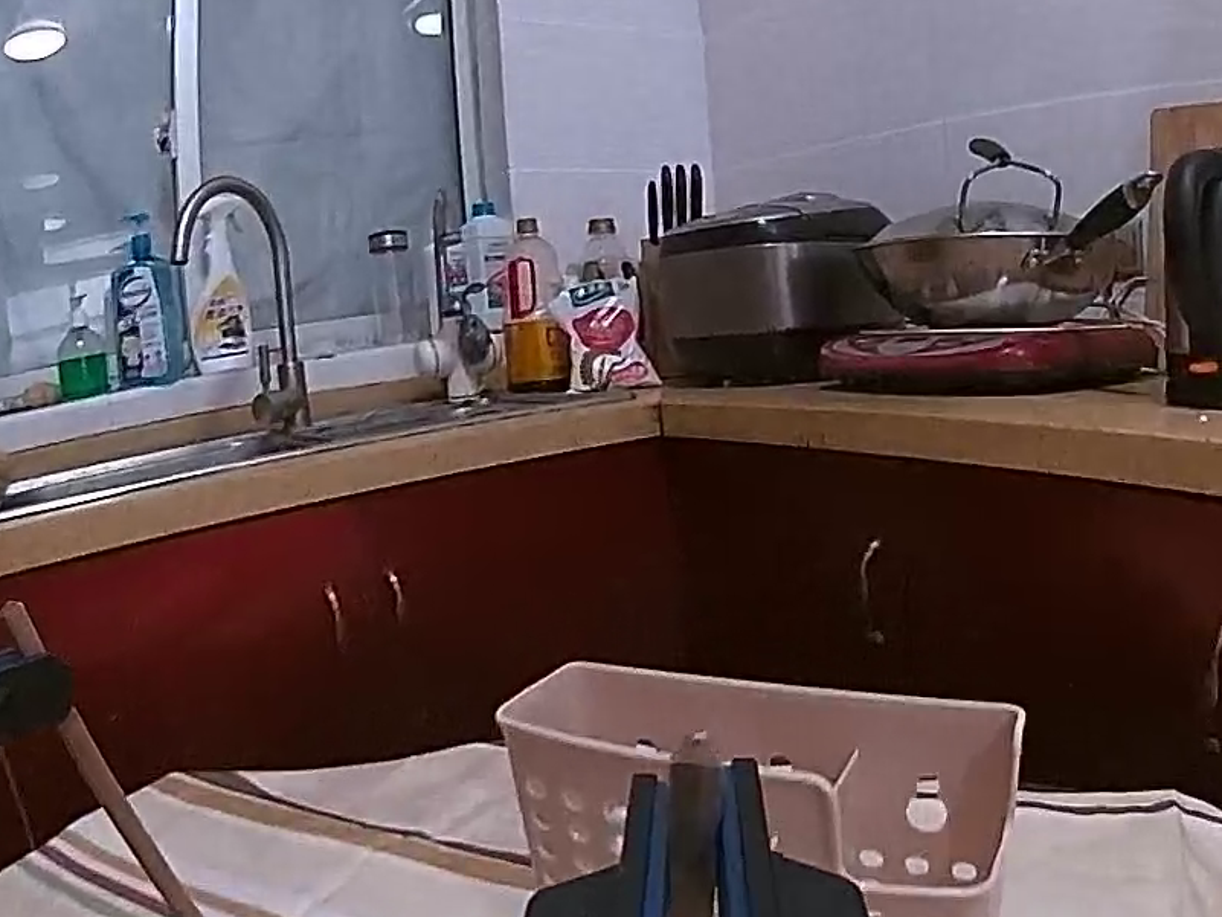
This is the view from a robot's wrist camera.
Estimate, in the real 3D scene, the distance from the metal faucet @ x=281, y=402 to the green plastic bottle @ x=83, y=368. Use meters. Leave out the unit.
0.333
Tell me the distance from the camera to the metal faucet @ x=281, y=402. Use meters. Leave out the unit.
1.194
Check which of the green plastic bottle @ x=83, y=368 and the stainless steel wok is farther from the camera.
green plastic bottle
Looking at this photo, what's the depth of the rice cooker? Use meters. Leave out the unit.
1.110
